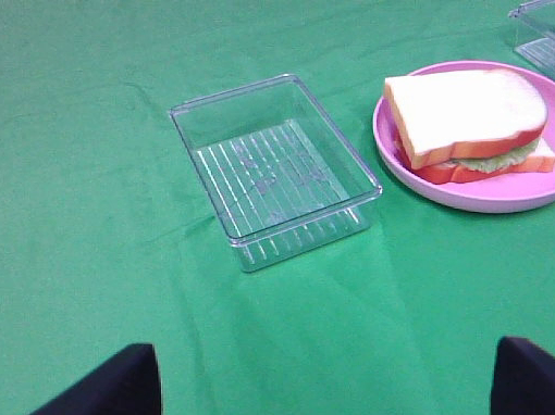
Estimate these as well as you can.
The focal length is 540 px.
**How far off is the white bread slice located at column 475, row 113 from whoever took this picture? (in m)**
0.488

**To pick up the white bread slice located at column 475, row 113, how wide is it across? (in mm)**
137

